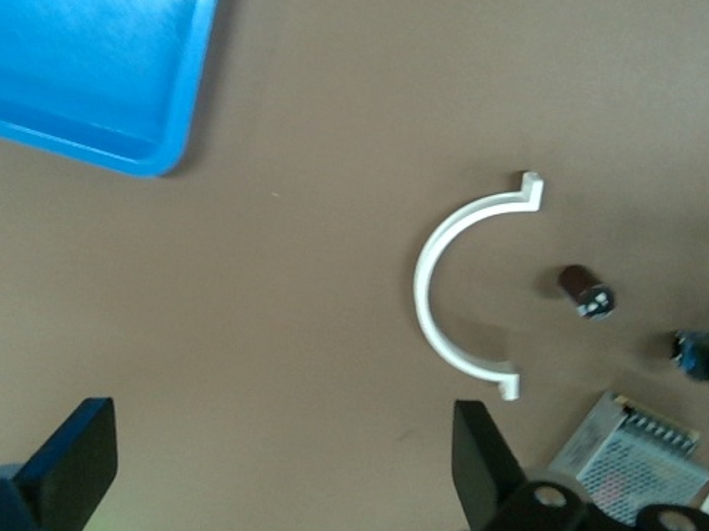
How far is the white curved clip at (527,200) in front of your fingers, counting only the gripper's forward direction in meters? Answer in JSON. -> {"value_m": 0.290}
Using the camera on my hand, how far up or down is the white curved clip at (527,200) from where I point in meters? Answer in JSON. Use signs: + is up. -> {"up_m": 0.048}
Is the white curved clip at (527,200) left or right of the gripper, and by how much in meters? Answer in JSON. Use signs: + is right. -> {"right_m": 0.173}
